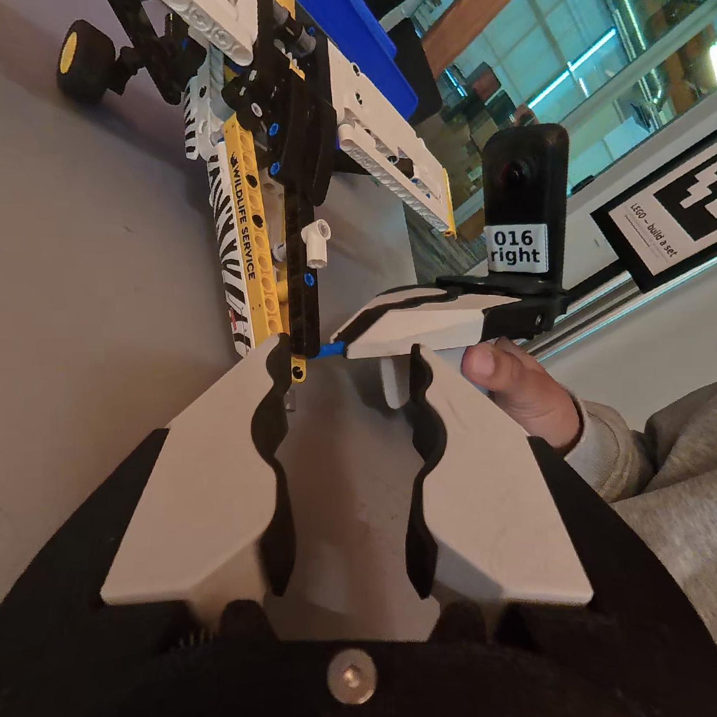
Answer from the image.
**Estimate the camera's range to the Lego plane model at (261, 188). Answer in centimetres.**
18 centimetres

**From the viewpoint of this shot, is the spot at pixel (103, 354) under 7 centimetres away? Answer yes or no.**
no

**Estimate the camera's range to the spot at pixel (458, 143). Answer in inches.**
180 inches

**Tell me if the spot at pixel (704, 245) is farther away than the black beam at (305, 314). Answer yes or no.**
yes

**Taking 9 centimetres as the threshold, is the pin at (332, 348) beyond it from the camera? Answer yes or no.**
yes

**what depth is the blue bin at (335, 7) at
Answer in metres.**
0.34 metres

